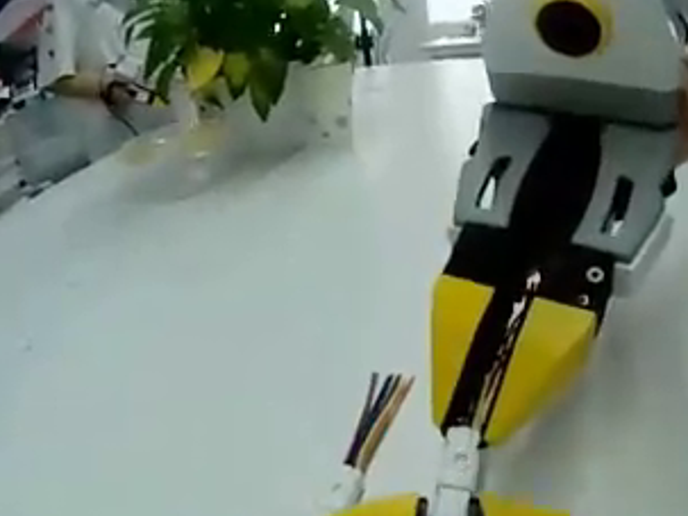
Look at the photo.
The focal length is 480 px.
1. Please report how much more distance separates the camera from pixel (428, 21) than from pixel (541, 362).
190.0 inches
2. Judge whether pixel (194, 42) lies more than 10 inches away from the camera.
yes
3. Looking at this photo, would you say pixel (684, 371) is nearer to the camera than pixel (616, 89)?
no
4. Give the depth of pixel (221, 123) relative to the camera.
24.2 inches
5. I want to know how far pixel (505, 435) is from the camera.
5.0 inches
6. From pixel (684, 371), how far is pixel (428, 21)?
218.7 inches
